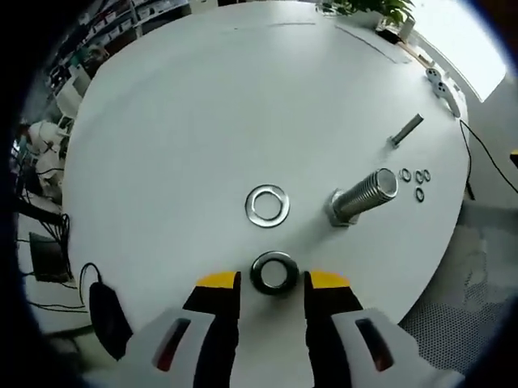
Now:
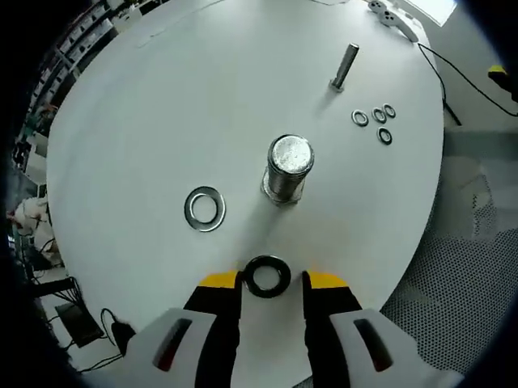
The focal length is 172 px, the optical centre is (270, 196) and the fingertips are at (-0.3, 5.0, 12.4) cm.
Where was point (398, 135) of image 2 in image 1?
[429, 197]
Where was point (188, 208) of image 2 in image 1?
[251, 200]
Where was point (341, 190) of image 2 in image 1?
[381, 227]
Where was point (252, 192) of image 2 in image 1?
[315, 207]
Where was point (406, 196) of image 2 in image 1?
[423, 247]
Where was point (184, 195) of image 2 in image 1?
[250, 185]
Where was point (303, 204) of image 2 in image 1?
[352, 230]
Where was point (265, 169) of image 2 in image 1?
[334, 192]
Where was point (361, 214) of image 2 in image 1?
[389, 252]
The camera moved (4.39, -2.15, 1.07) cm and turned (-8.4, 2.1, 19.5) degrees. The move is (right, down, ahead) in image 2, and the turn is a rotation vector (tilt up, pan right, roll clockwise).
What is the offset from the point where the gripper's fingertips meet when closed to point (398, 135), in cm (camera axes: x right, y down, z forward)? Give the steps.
Match in image 1: (429, 197)
Lens distortion: too large to triangulate
Depth ≈ 14.0 cm
Right of the camera ≈ 14.1 cm
Down from the camera ≈ -6.7 cm
From the fingertips = (right, down, depth) - fingertips = (14.1, -6.7, 14.0) - (-0.3, 5.0, 12.4) = (14.4, -11.7, 1.6) cm
Between the fingers? no
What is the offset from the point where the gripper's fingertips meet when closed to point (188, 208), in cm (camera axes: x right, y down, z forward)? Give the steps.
Match in image 1: (251, 200)
Lens distortion: too large to triangulate
Depth ≈ 12.9 cm
Right of the camera ≈ -6.6 cm
Down from the camera ≈ 1.0 cm
From the fingertips = (right, down, depth) - fingertips = (-6.6, 1.0, 12.9) - (-0.3, 5.0, 12.4) = (-6.3, -4.0, 0.5) cm
Between the fingers? no
